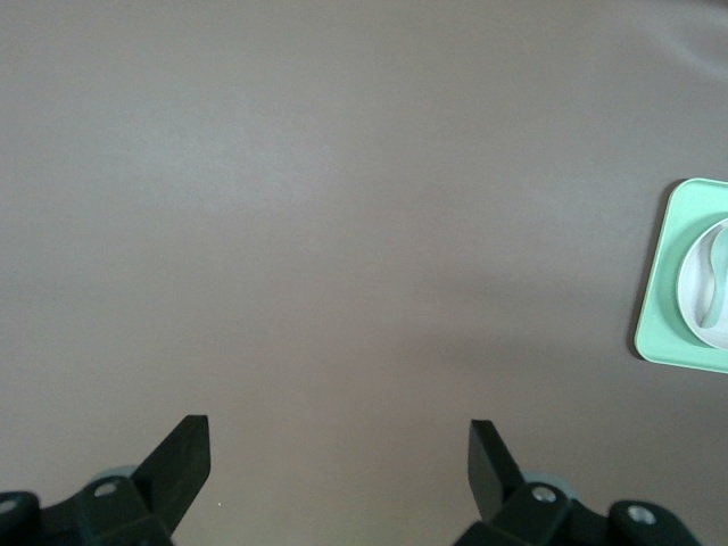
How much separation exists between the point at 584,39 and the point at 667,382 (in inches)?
19.90

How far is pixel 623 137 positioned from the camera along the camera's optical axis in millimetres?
605

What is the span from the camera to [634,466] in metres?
0.666

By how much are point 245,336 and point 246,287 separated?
7.2 cm

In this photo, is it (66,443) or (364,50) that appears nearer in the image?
(364,50)

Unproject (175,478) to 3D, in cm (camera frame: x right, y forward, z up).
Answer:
(-5.5, 12.5, -5.7)

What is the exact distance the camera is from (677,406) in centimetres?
65.4

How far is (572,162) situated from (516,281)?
182 mm

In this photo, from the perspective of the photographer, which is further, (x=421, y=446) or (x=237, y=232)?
(x=421, y=446)

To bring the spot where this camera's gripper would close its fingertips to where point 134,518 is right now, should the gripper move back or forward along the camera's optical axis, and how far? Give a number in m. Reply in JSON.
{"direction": "back", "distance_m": 0.071}

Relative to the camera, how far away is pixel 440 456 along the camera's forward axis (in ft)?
2.175

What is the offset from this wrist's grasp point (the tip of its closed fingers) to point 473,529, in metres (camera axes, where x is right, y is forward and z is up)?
(0.032, -0.077, 0.012)

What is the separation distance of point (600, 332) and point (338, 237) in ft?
1.328

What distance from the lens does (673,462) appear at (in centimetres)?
66.5

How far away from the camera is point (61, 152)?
1.983 ft

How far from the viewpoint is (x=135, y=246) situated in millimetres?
622

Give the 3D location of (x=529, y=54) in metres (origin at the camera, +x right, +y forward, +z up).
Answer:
(0.218, 0.590, 0.302)

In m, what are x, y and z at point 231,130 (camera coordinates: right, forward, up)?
(-0.187, 0.602, 0.202)

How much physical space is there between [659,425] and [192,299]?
0.717 m

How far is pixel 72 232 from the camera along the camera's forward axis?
0.619 meters

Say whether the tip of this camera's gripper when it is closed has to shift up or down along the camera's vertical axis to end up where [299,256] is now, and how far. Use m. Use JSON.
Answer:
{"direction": "up", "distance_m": 0.092}

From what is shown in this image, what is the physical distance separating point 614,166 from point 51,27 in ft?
2.578

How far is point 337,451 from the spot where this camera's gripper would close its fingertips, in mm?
537

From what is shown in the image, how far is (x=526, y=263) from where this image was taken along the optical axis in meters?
0.626
